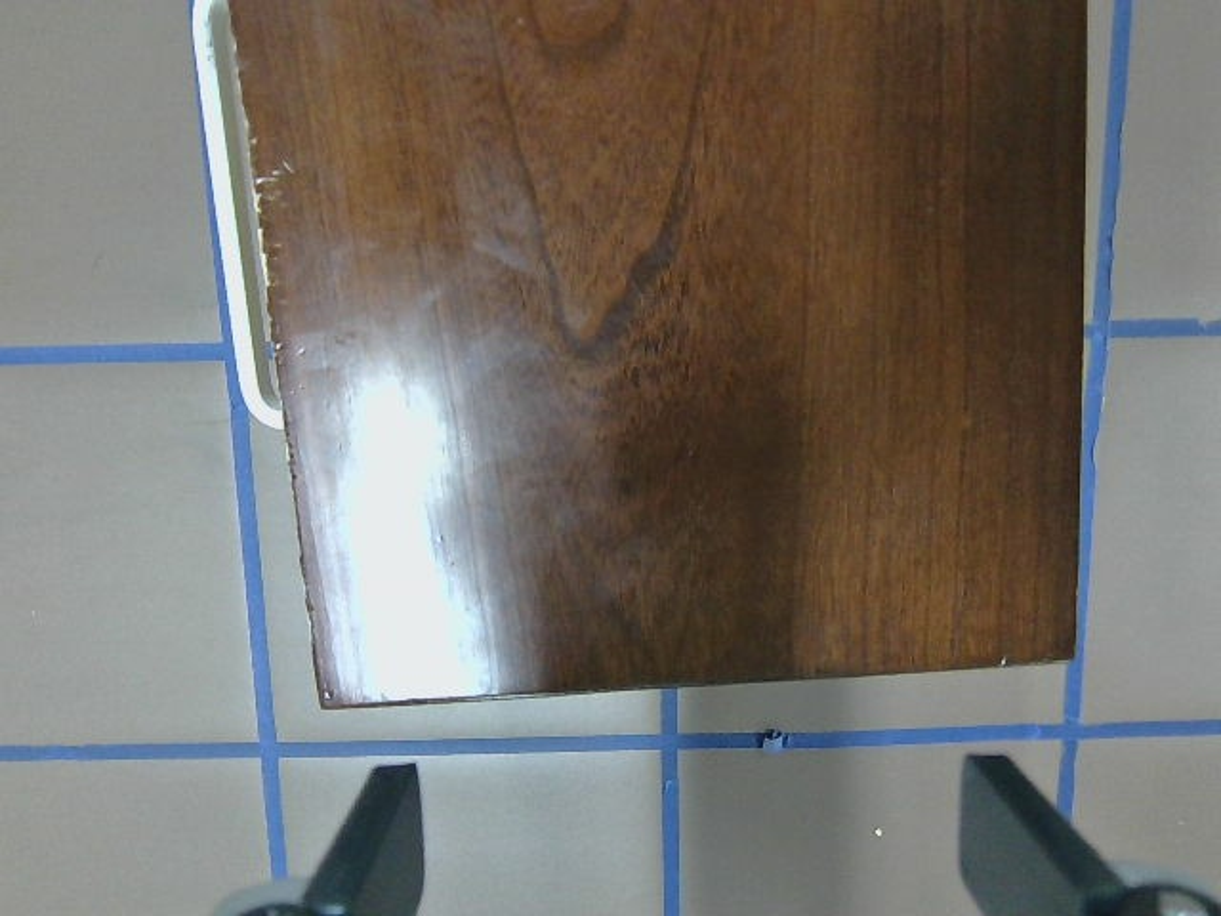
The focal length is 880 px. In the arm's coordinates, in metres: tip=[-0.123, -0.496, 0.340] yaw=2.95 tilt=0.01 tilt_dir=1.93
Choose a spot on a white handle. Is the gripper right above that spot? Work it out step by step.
White handle: pixel (226, 189)
Going straight down, the gripper lands at: (653, 583)
Error right in the image ≈ -0.161 m
Error up in the image ≈ 0.143 m
Image right, in the arm's axes = (cos(yaw), sin(yaw)) = (cos(2.95), sin(2.95)) = (-0.982, 0.190)
Image up, in the arm's axes = (-sin(yaw), cos(yaw)) = (-0.190, -0.982)
Move = error right × image right + error up × image up = -0.161 × (-0.982, 0.190) + 0.143 × (-0.190, -0.982) = (0.131, -0.171) m
New position = tip + move = (-0.123, -0.496) + (0.131, -0.171) = (0.008, -0.667) m
Distance to move = √(0.131² + (-0.171)²) = 0.215 m
Lined up (within 0.02 m)? 0.215 ≥ 0.02, so no
